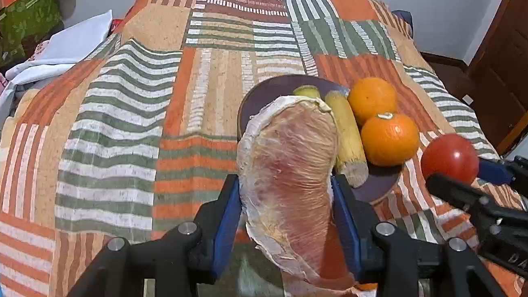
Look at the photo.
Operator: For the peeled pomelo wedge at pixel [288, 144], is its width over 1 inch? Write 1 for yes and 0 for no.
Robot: 1
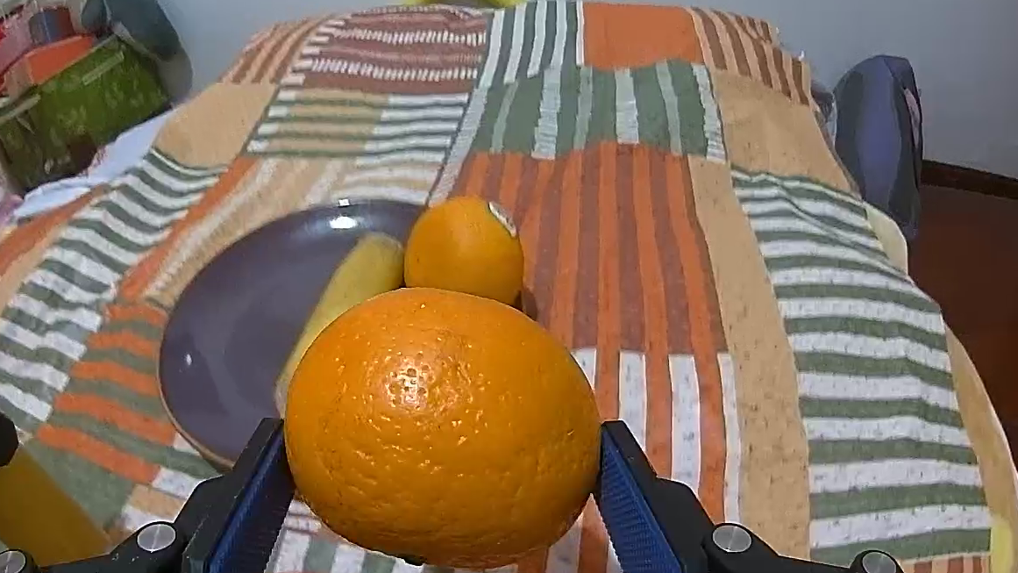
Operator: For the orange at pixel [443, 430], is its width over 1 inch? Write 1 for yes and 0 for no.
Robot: 1
